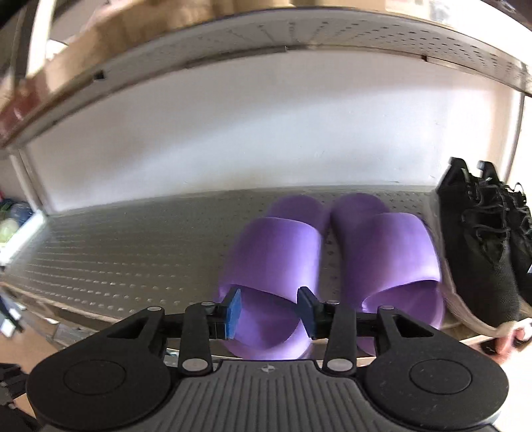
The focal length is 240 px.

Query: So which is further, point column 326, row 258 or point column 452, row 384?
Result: Point column 326, row 258.
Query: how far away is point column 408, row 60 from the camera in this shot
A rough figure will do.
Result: Approximately 26 cm.
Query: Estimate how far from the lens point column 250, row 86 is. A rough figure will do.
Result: Approximately 34 cm.
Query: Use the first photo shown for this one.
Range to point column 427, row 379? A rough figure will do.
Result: Approximately 4 cm.
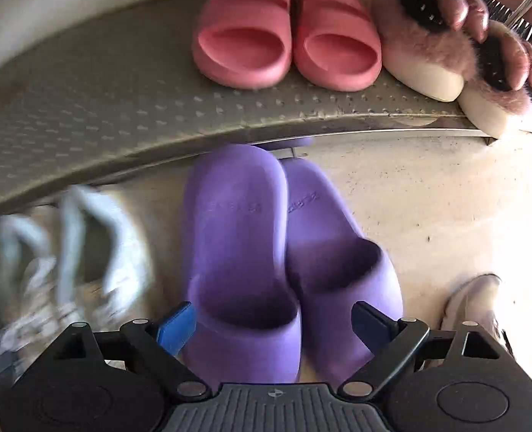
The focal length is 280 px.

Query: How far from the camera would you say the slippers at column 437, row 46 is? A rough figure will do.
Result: Approximately 24 cm.
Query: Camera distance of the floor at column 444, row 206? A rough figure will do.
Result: Approximately 33 cm.
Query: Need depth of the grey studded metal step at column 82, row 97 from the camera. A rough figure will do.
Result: Approximately 27 cm.
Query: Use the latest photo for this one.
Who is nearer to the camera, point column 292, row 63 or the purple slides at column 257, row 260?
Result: The purple slides at column 257, row 260.
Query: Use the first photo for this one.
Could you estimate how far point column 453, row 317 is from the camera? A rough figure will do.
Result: Approximately 19 cm.
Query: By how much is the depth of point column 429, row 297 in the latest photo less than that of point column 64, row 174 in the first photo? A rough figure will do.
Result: 18 cm.
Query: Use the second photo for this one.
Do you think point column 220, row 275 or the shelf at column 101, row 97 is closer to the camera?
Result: Point column 220, row 275.
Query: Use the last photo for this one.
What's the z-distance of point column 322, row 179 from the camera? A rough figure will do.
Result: Approximately 29 cm.
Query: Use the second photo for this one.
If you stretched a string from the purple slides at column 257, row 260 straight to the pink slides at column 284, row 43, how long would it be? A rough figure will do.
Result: Approximately 22 cm.
